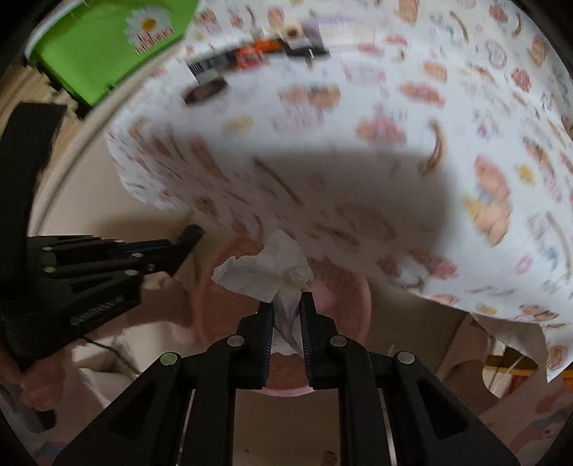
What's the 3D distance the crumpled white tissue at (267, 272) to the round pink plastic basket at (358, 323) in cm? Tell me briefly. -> Straight line: 19.6 centimetres.
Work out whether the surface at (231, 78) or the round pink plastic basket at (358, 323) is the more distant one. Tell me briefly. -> Farther: the round pink plastic basket at (358, 323)
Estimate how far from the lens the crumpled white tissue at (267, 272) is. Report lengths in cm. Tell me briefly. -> Its depth is about 11.2 centimetres.
